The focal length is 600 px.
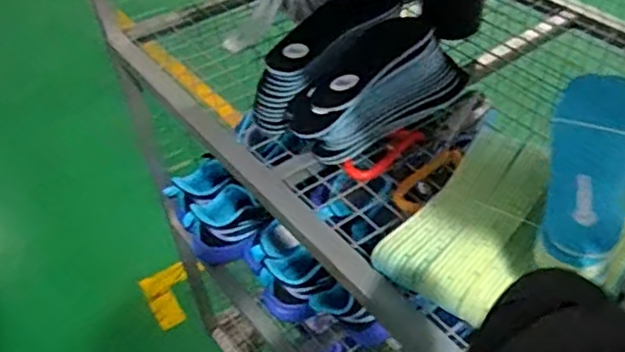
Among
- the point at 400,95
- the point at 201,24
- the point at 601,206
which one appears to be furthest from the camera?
the point at 201,24

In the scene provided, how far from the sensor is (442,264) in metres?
0.471

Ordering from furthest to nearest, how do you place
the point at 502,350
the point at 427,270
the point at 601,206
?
the point at 427,270 > the point at 601,206 > the point at 502,350

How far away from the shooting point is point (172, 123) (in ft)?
3.275

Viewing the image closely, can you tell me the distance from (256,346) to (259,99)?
81.0cm

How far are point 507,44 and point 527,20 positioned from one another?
0.359 ft

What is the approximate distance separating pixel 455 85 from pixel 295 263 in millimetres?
368

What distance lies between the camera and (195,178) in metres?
1.035

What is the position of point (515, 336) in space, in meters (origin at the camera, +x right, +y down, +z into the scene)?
(0.084, 0.066, 0.244)

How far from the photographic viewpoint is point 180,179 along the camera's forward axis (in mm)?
1016

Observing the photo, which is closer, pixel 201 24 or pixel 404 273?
pixel 404 273

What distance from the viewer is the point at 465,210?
489mm

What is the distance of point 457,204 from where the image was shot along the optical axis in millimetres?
493

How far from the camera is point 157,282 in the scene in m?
1.624

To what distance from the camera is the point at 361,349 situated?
0.880 m

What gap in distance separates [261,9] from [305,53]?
0.189m

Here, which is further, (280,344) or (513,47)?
(280,344)

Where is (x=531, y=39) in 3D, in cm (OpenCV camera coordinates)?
(28.8, -17.9, 79.1)

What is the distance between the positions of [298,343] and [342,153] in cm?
39.9

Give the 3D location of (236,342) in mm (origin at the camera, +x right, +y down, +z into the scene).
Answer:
(-166, 364, 1306)

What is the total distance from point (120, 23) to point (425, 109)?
46.0 centimetres

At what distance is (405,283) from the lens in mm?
482
